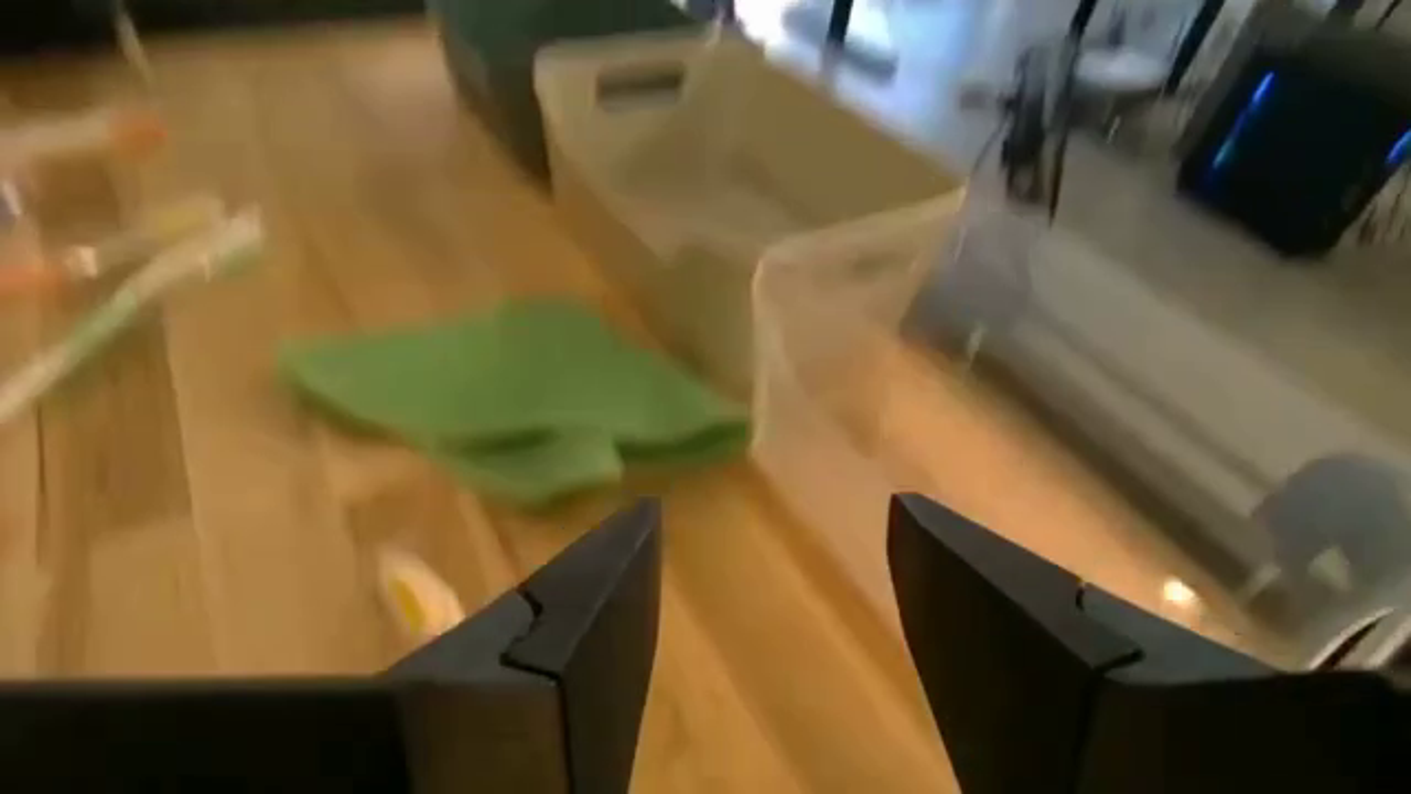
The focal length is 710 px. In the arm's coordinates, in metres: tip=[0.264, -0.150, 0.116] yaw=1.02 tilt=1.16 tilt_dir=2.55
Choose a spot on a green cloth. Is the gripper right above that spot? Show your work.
Green cloth: pixel (512, 389)
Where the gripper would land: below the image
Error right in the image: about -0.085 m
Error up in the image: about 0.142 m
Image right, in the arm's axes = (cos(yaw), sin(yaw)) = (cos(1.02), sin(1.02)) = (0.523, 0.852)
Image up, in the arm's axes = (-sin(yaw), cos(yaw)) = (-0.852, 0.523)
Move = error right * image right + error up * image up = -0.085 * (0.523, 0.852) + 0.142 * (-0.852, 0.523) = (-0.165, 0.002) m
Target = tip + move = (0.264, -0.150) + (-0.165, 0.002) = (0.099, -0.148) m
Length of the move = sqrt((-0.165)^2 + 0.002^2) = 0.165 m
Lined up (within 0.02 m)? 0.165 >= 0.02, so no
